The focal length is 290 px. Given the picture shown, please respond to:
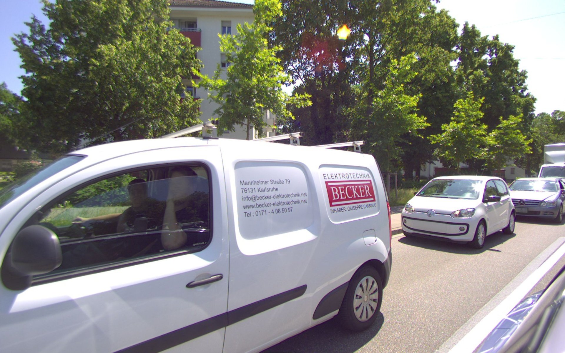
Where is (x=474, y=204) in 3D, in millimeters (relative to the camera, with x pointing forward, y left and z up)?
(6001, -4028, -627)

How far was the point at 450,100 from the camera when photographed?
927 inches

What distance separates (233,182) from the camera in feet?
6.50

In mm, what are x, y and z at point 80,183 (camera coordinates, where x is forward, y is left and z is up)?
(1475, 1002, -49)

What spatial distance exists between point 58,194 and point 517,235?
9.10 metres

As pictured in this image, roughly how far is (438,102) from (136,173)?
26.3 meters

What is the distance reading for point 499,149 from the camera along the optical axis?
23.7 m

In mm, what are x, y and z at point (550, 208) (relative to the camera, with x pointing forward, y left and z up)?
(9204, -8574, -1060)

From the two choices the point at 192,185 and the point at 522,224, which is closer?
the point at 192,185

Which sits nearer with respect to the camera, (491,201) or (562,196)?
(491,201)

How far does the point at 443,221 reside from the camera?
6210 mm

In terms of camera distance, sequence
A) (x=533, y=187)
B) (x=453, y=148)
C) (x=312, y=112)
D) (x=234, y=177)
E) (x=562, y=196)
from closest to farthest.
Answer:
(x=234, y=177) → (x=562, y=196) → (x=533, y=187) → (x=312, y=112) → (x=453, y=148)

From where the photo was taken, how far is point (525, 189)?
34.5 ft

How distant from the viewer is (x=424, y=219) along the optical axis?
6.38 meters

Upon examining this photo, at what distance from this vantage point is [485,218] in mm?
6153

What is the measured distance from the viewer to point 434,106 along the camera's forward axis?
77.8ft

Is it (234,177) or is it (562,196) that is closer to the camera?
(234,177)

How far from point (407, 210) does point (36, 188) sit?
6.94 m

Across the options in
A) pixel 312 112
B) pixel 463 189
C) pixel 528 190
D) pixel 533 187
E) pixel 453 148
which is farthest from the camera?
pixel 453 148

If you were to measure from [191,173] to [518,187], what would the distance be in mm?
13984

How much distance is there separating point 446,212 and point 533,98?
35.4m

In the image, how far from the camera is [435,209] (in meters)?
6.22

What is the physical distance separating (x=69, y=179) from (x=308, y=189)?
5.45ft
